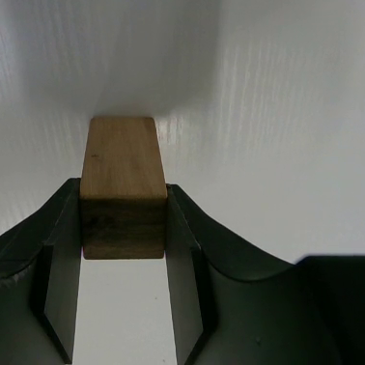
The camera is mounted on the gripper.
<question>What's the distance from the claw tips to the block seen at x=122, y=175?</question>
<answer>1.6 centimetres.</answer>
